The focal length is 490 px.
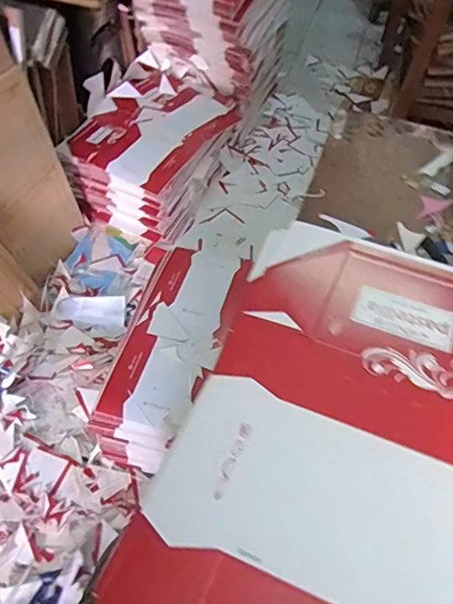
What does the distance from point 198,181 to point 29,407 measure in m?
0.946

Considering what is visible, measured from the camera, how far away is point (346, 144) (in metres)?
0.843

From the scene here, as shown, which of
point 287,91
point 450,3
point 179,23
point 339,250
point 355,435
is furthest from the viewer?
point 287,91

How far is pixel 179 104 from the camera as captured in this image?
1.766 metres

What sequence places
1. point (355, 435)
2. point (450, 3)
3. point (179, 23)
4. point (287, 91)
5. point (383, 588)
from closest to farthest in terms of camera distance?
point (383, 588) → point (355, 435) → point (450, 3) → point (179, 23) → point (287, 91)

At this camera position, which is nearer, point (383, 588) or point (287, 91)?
point (383, 588)

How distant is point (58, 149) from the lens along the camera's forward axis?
5.234 ft

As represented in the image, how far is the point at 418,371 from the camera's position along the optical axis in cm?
41.0

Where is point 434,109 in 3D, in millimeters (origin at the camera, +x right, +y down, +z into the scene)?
(795, -734, 1895)

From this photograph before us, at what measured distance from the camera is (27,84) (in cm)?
135.8

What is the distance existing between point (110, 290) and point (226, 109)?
78.6cm

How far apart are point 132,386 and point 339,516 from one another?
81.5 cm

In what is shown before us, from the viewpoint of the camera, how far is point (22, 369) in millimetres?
1296

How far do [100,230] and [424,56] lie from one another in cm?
130.6

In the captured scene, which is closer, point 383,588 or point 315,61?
point 383,588

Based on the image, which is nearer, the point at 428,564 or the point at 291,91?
the point at 428,564

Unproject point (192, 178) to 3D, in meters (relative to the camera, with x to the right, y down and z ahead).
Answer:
(-0.115, -0.421, 1.703)

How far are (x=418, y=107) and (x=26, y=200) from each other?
146.7 cm

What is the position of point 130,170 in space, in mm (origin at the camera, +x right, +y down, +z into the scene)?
(-320, -437, 1660)

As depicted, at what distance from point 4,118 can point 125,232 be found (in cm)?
50.9

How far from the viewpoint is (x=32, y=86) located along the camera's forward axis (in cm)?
136.1

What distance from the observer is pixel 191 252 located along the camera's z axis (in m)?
1.386

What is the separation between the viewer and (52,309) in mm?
1472
